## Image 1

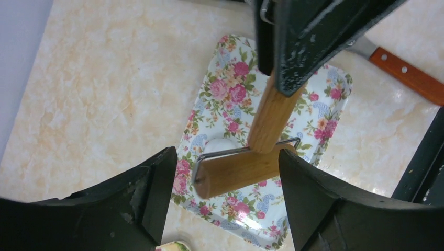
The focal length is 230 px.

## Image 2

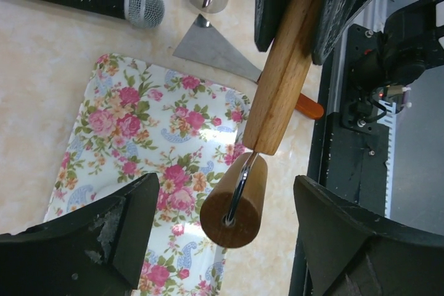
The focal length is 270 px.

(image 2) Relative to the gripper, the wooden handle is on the right.
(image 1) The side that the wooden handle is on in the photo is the right.
